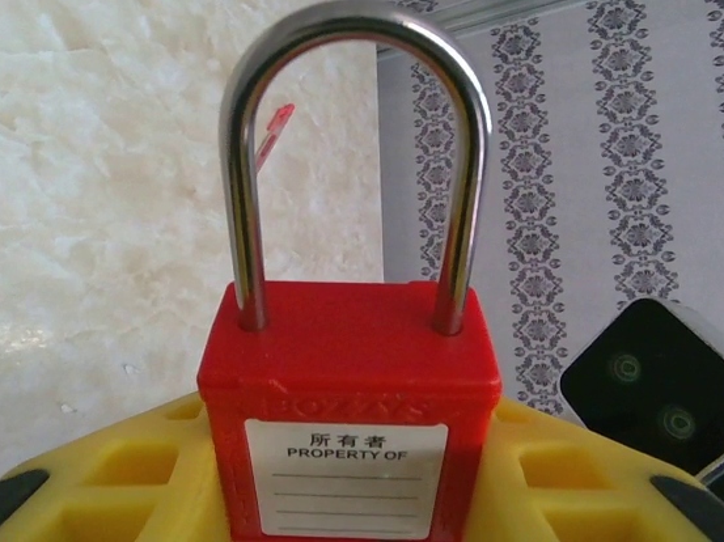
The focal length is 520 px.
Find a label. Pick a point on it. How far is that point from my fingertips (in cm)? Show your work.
Where the fingertips would meet: pixel (346, 420), depth ≈ 9.4 cm
Label: pixel (329, 479), depth ≈ 7.5 cm
Forward = object depth − fingertip depth = 7.5 − 9.4 = -1.9 cm
Right of the fingertips ≈ -0.3 cm
Down from the fingertips ≈ 0.2 cm
Straight-line distance = √(forward² + right² + down²) = √((-1.9)² + (-0.3)² + 0.2²) = 1.9 cm
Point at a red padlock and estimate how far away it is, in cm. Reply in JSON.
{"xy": [352, 398], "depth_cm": 6.7}
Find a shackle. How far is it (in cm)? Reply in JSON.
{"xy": [346, 18], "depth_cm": 5.4}
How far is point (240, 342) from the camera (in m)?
0.071
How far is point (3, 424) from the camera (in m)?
0.297
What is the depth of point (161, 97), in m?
0.425
